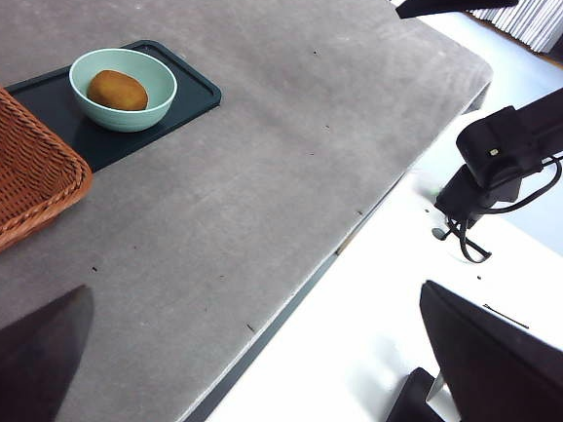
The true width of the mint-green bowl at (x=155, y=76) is 0.120 m.
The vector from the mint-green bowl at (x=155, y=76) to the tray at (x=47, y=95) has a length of 0.134 m.
